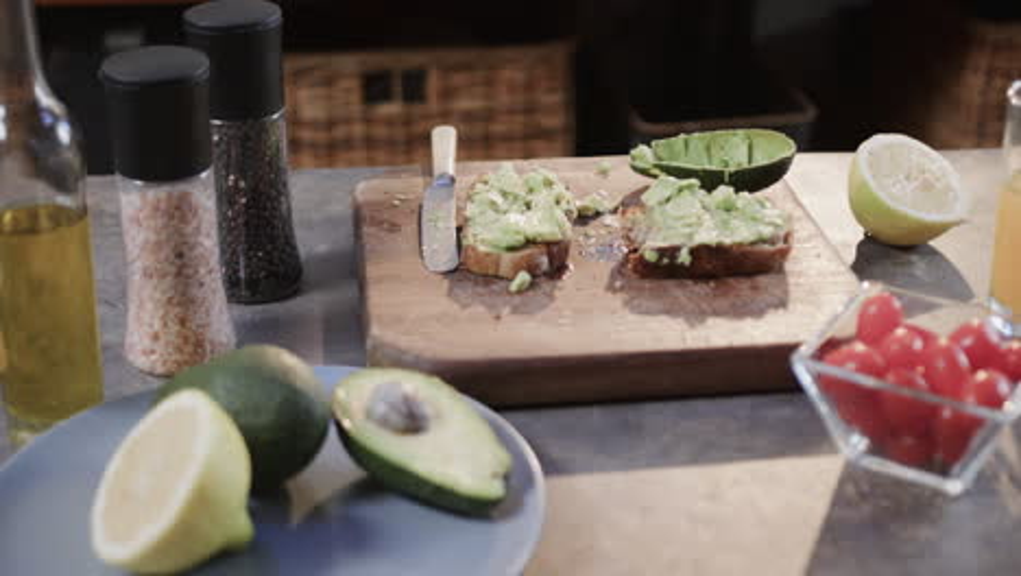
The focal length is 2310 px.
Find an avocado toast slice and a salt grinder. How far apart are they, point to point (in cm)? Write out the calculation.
Avocado toast slice: pixel (705, 232), depth: about 151.2 cm
Salt grinder: pixel (166, 208), depth: about 140.0 cm
Gap in the image plane: about 33.6 cm
Depth gap = 151.2 - 140.0 = 11.2 cm
Distance = sqrt(gap in the image plane^2 + depth gap^2) = sqrt(33.6^2 + 11.2^2) = 35.4 cm
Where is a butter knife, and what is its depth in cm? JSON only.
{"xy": [441, 206], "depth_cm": 158.2}
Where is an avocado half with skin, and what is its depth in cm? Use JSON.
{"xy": [422, 439], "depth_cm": 127.6}
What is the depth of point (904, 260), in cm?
159.0
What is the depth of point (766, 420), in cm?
142.0
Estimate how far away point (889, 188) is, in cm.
159.6
